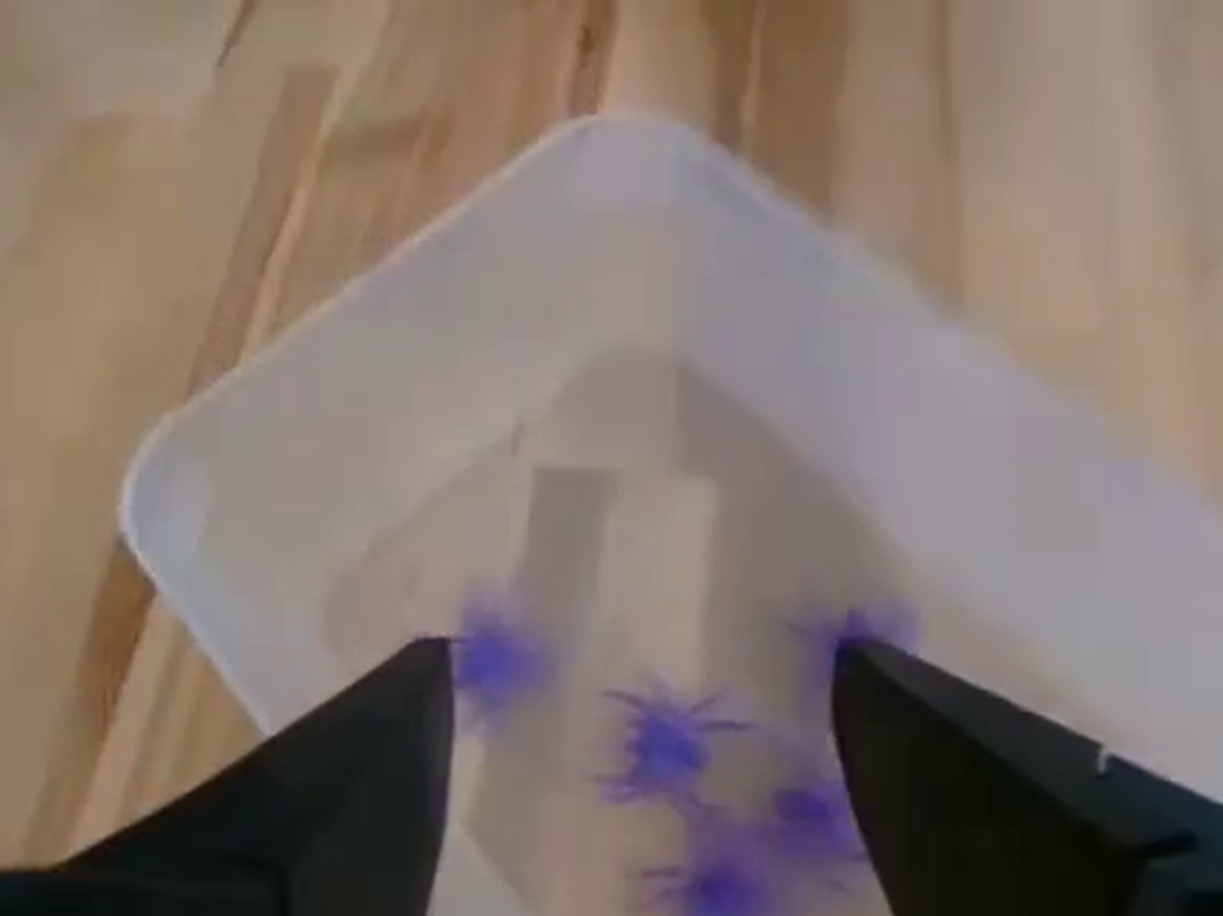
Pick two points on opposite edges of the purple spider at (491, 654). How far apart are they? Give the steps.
Real size ≈ 2.3 cm
Edges: (460, 614), (523, 696)
Size in pixels = √((523 - 460)² + (696 - 614)²) = 103 px
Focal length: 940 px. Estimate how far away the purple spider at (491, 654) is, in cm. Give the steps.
Depth = focal length × real size / size in pixels = 940 × 2.3 / 103 = 21.0 cm
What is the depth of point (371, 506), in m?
0.221
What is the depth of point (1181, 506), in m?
0.197
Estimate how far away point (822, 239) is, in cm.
23.6
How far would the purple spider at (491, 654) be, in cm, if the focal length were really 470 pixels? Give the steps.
Depth = focal length × real size / size in pixels = 470 × 2.3 / 103 = 10.5 cm
